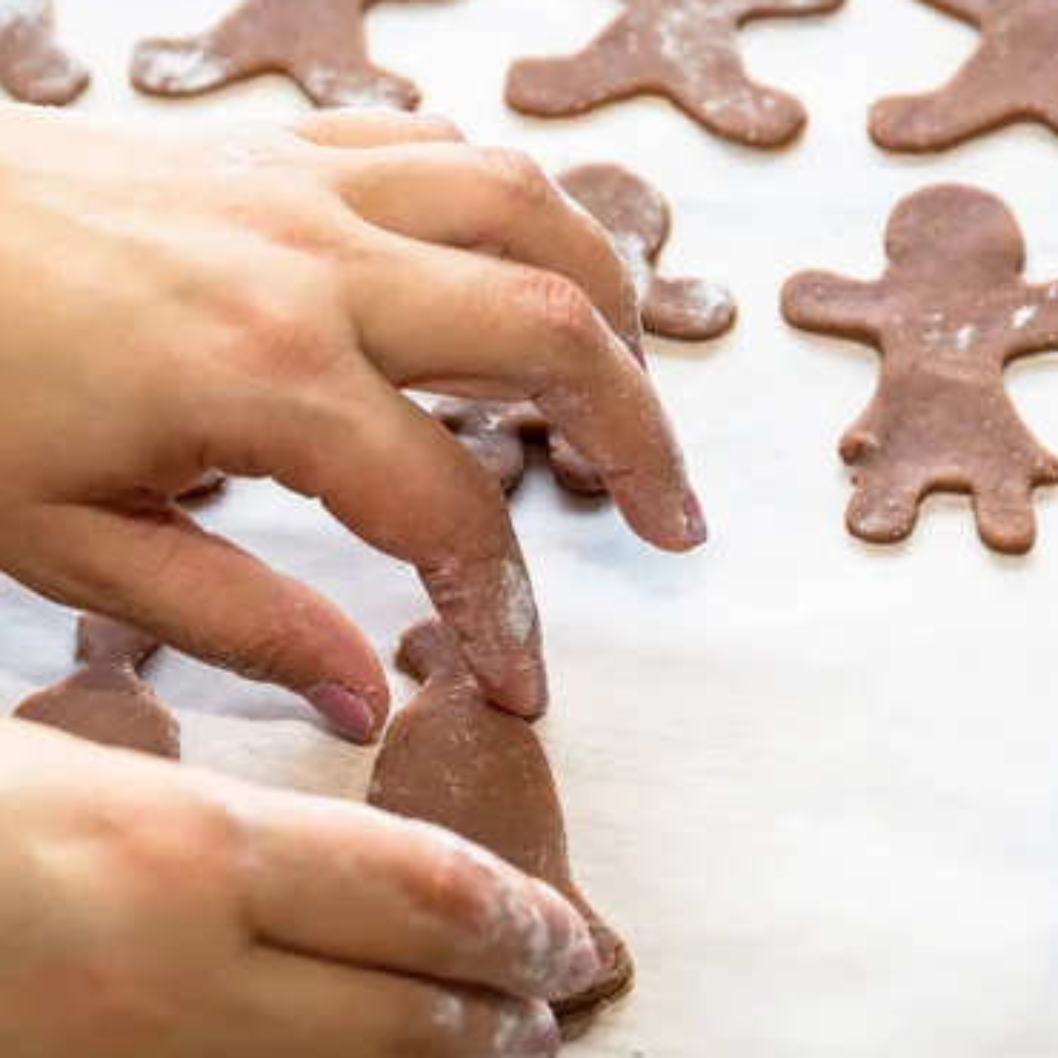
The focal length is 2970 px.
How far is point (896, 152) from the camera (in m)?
0.622
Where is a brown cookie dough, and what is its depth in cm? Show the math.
Location: (487, 790)
Edges: (398, 653), (621, 996)
Size in pixels = √((621 - 398)² + (996 - 653)²) = 409 px
Actual size ≈ 7.3 cm
Depth = focal length × actual size / size in pixels = 2970 × 7.3 / 409 = 53.0 cm
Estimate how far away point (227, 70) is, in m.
0.647
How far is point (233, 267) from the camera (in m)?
0.492
